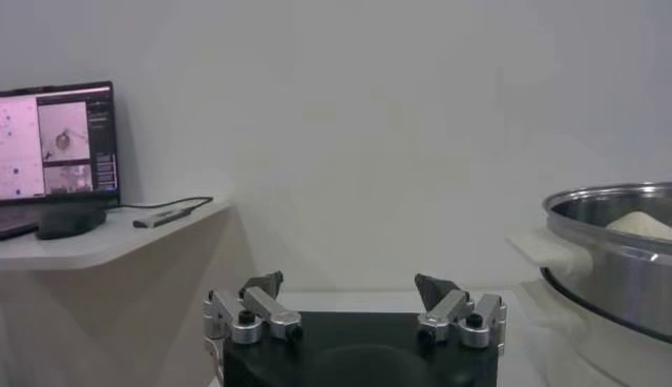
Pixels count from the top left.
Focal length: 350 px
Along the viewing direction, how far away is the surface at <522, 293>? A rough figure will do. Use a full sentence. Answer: In this image, the depth of the surface at <522, 293> is roughly 373 millimetres.
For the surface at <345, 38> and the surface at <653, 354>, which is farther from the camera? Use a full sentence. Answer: From the camera's viewpoint, the farther of the surface at <345, 38> and the surface at <653, 354> is the surface at <345, 38>.
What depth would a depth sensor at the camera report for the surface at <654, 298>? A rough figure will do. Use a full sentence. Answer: Looking through the camera, the surface at <654, 298> is about 255 millimetres away.
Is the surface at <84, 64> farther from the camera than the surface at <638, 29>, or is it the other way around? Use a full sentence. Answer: In this photo, of the surface at <84, 64> and the surface at <638, 29>, the more distant one is the surface at <84, 64>.
